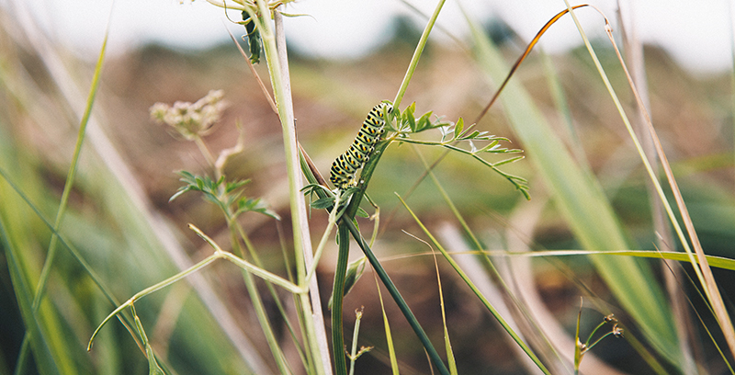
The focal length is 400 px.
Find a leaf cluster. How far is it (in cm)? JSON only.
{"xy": [457, 137], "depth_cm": 15.4}
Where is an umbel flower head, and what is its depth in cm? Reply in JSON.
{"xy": [191, 114], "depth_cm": 22.8}
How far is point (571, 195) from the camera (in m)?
0.32
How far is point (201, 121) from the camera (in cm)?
22.8
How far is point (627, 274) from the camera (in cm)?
28.6
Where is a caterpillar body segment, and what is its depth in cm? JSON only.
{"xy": [359, 148], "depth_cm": 15.0}
